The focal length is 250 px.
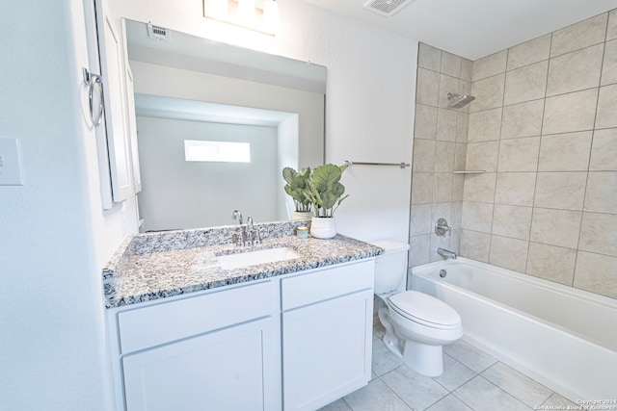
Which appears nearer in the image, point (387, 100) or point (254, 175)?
point (254, 175)

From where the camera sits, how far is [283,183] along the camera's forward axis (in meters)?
1.59

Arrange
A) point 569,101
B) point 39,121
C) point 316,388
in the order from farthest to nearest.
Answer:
point 569,101
point 316,388
point 39,121

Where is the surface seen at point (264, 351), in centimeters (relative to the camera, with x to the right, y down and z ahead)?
(-18, 60, 104)

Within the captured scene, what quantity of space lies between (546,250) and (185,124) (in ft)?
8.87

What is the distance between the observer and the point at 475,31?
6.10 ft

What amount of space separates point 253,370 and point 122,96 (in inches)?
49.9

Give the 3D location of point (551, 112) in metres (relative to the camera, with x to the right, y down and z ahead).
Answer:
(1.84, -0.71, 1.91)

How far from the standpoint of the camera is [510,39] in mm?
1979

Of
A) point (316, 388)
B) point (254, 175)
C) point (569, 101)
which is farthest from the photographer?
point (569, 101)

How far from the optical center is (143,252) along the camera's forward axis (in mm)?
1230

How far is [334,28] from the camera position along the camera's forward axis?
65.7 inches

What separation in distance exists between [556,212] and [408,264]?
115 cm

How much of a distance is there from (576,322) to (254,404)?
225 cm

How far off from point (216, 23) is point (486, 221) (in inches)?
103

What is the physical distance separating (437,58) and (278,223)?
76.4 inches

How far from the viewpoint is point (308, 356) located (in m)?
1.16

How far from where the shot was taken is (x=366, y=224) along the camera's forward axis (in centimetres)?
198

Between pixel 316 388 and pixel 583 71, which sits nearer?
pixel 316 388

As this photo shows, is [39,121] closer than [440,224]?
Yes

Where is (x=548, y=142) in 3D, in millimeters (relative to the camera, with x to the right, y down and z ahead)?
(1840, -481, 1941)

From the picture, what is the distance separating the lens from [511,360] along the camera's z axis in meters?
1.63

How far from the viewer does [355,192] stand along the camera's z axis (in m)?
1.89
